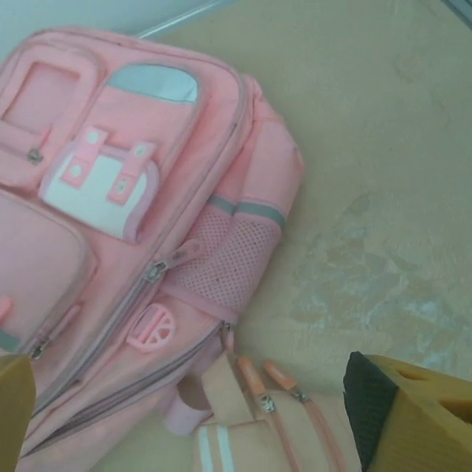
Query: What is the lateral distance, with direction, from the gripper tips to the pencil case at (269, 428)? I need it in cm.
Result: 4.8 to the right
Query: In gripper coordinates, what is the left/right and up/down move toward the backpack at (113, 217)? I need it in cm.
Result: 6.4 to the left / 4.8 down
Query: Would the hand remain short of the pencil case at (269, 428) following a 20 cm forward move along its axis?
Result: nope
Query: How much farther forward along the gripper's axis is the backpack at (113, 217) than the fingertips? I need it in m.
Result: 0.209
